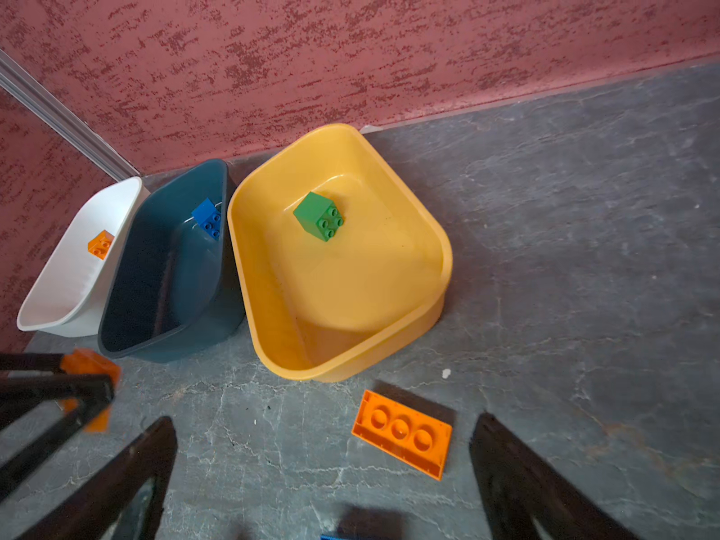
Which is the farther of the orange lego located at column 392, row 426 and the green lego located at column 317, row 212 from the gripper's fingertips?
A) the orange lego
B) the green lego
B)
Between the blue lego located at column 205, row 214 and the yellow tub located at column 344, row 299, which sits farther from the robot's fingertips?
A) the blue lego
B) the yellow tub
A)
